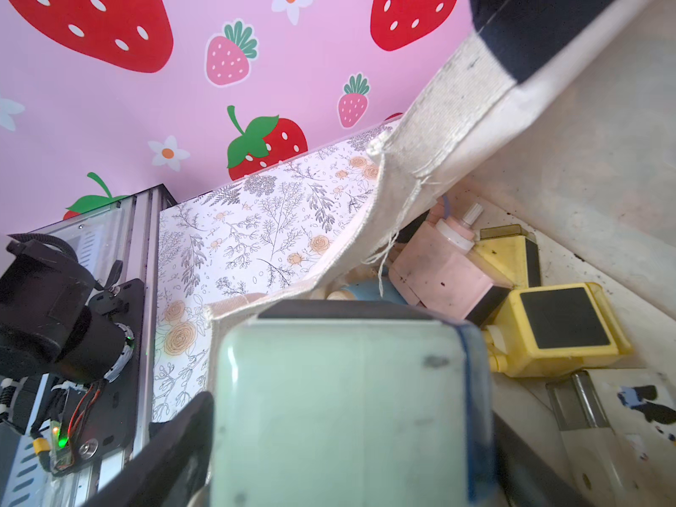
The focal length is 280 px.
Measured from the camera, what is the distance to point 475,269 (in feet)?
0.709

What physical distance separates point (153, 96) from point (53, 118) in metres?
0.141

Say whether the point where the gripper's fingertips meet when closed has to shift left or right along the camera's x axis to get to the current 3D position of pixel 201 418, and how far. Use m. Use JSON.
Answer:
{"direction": "left", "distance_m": 0.041}

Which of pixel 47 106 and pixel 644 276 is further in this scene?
pixel 47 106

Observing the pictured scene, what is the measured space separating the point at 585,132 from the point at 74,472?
1.591ft

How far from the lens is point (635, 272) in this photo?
0.201 meters

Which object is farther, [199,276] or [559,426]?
[199,276]

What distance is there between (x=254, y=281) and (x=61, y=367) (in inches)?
7.76

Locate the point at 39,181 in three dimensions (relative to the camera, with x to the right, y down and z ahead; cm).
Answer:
(-49.2, -11.1, 45.8)

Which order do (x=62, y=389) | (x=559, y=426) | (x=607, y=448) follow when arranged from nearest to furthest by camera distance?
(x=607, y=448)
(x=559, y=426)
(x=62, y=389)

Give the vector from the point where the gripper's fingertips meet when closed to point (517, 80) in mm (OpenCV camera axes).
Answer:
(67, -109, 9)

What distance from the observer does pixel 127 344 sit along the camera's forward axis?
1.049 feet

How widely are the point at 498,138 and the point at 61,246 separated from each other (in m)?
0.392

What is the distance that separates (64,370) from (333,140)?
21.00 inches

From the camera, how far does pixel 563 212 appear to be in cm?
21.5

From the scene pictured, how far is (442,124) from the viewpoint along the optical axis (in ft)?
0.379

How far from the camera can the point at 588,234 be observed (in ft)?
0.697

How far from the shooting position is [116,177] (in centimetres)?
49.5

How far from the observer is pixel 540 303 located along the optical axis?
20.7cm

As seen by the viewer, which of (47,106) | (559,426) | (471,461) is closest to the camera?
(471,461)

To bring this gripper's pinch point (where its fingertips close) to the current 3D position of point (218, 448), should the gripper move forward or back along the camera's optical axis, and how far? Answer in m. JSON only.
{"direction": "back", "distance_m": 0.039}

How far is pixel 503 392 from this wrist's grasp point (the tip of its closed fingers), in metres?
0.225

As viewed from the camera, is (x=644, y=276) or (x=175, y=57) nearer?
(x=644, y=276)

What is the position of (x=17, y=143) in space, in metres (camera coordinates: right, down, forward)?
(-0.481, -0.155, 0.415)

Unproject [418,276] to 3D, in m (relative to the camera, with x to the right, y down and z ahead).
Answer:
(0.069, 0.018, 0.245)

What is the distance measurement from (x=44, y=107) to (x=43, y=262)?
318 millimetres

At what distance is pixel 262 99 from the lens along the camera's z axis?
1.637 ft
